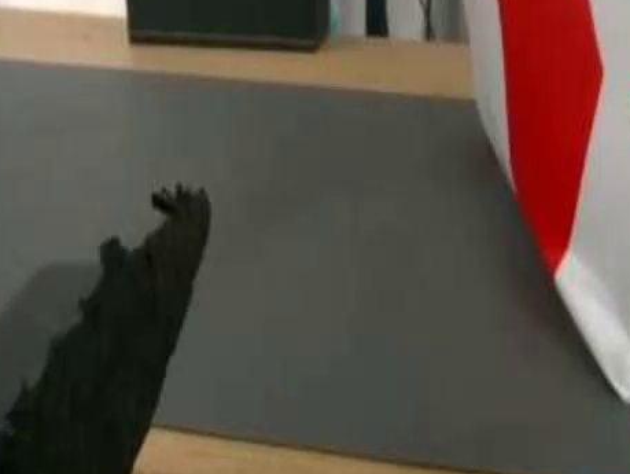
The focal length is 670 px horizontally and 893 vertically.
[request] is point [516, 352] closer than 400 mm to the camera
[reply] yes
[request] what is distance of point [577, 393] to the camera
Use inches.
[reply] Maybe 8.6 in.
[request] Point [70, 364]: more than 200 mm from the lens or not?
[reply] no
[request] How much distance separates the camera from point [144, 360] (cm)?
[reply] It's about 11.1 cm away.
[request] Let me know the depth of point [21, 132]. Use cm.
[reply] About 49.2 cm.
